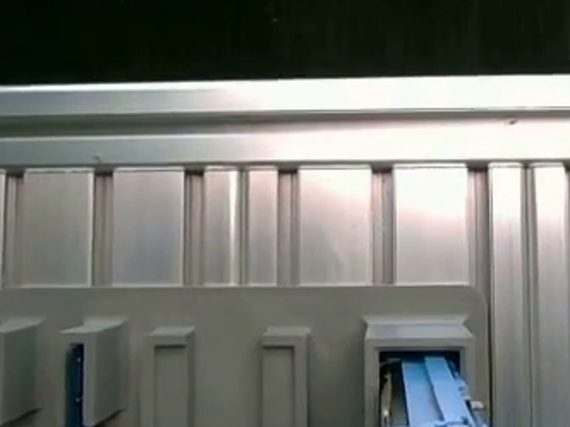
Q: Given the spot at [181, 66] and the spot at [472, 127], return the one closer to the camera.
A: The spot at [472, 127], by the look of it.
Q: How far is the spot at [21, 148] from me, looking through this camera? Roughly is fine.
A: Close to 29 cm.
Q: The spot at [124, 319] — depth? Roughly is fine.
A: Estimated at 28 cm.
